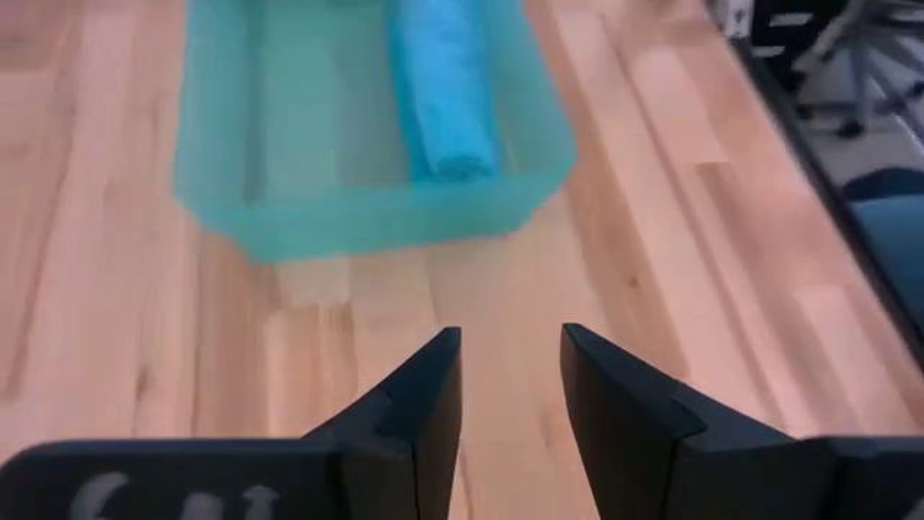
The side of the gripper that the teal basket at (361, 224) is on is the left.
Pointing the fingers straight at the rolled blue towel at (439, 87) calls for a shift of 2.7 centimetres left and 6.0 centimetres up.
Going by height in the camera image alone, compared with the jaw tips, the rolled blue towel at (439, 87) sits higher.
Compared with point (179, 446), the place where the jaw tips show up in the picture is higher.
